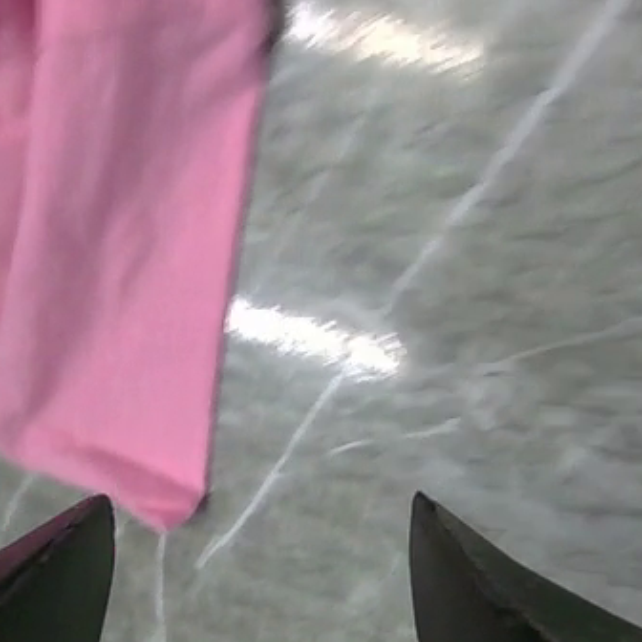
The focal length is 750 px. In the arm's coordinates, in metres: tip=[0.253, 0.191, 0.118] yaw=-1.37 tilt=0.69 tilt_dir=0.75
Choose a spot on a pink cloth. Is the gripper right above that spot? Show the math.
Pink cloth: pixel (25, 136)
Going straight down, the gripper lands at: (401, 389)
Gap right in the picture ≈ -0.127 m
Gap up in the picture ≈ 0.079 m
Picture right, in the arm's axes = (cos(yaw), sin(yaw)) = (cos(-1.37), sin(-1.37)) = (0.199, -0.980)
Picture up, in the arm's axes = (-sin(yaw), cos(yaw)) = (0.980, 0.199)
Move = gap right × picture right + gap up × picture up = -0.127 × (0.199, -0.980) + 0.079 × (0.980, 0.199) = (0.052, 0.140) m
Target = tip + move = (0.253, 0.191) + (0.052, 0.140) = (0.305, 0.331) m
Distance to move = √(0.052² + 0.140²) = 0.149 m
Lined up (within 0.02 m)? 0.149 ≥ 0.02, so no
